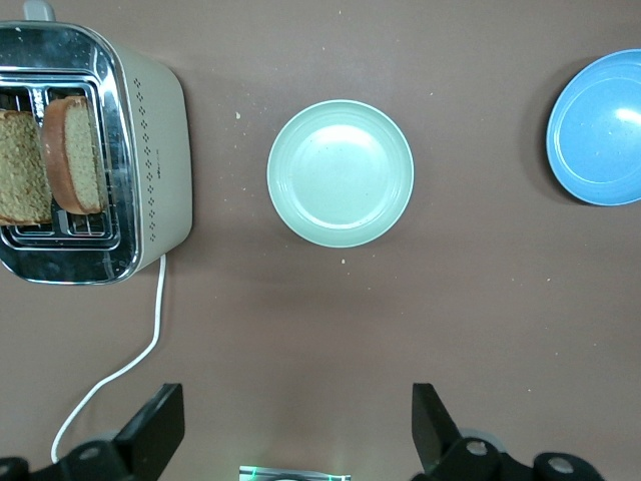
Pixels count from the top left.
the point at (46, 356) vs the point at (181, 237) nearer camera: The point at (181, 237)
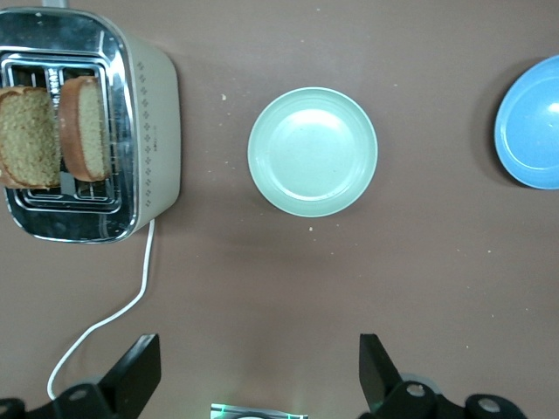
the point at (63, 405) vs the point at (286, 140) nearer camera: The point at (63, 405)
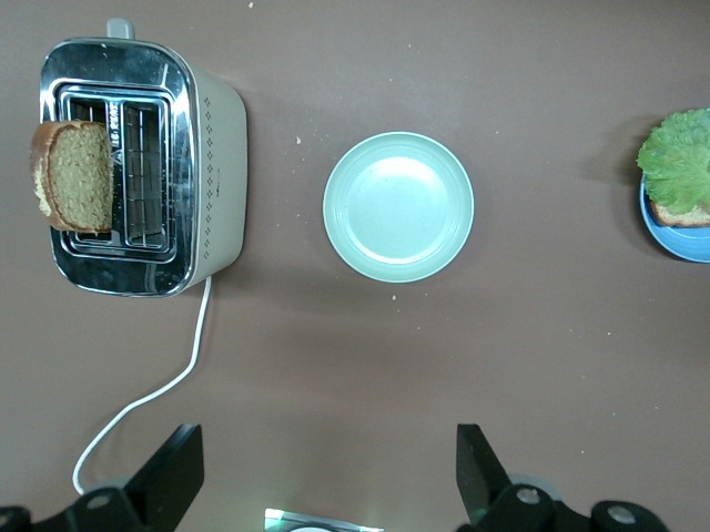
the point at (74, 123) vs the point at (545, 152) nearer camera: The point at (74, 123)
